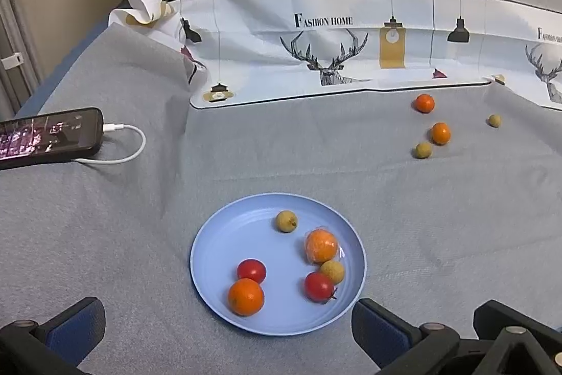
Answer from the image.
Not the length, the width: how wide is the orange fruit @ (246, 295) in centimeters? Return JSON.

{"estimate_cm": 4}

Is the blue plate @ (240, 230)'s width under 30 centimetres? Return JSON.

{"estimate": true}

The blue plate @ (240, 230) or the phone @ (72, 134): which one is farther away from the camera? Return JSON.

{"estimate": "blue plate"}

Which one's nearer, the orange fruit @ (246, 295) or the grey cloth @ (492, 217)? Return JSON.

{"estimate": "orange fruit"}

depth of the yellow fruit @ (331, 268)
In centimeters, please. Return JSON.

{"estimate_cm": 41}

